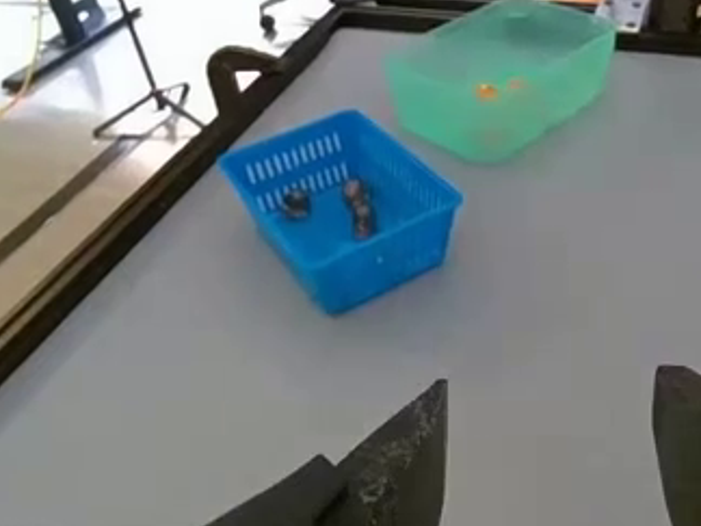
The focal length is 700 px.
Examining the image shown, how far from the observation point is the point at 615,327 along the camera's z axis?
1.351 feet

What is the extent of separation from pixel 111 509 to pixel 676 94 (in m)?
0.555

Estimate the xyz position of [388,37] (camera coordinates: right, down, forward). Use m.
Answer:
(0.044, -0.244, 0.769)

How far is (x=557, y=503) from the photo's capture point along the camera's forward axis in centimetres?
33.6

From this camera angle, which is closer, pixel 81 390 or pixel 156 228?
pixel 81 390

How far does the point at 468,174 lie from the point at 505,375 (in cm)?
20.7

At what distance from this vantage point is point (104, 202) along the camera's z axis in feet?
7.194

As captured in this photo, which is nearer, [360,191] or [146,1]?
[360,191]

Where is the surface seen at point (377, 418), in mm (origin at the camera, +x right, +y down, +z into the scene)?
(16, 87, 394)

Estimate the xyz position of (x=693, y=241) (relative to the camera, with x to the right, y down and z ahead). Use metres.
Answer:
(0.240, -0.016, 0.458)

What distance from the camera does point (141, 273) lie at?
0.524 m

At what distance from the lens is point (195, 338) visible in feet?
1.528

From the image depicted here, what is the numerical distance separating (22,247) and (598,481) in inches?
78.67

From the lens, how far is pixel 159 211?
57.1cm

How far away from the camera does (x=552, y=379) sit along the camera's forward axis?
15.44 inches

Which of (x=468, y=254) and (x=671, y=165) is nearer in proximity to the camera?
(x=468, y=254)

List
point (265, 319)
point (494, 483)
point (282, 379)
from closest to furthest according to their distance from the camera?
point (494, 483) < point (282, 379) < point (265, 319)

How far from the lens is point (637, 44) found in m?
0.679

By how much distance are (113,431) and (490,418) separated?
21.2 centimetres

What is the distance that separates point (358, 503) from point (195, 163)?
56.7 centimetres

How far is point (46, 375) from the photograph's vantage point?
46.2 cm

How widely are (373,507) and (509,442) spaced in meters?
0.323

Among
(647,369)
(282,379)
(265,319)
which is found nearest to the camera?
(647,369)
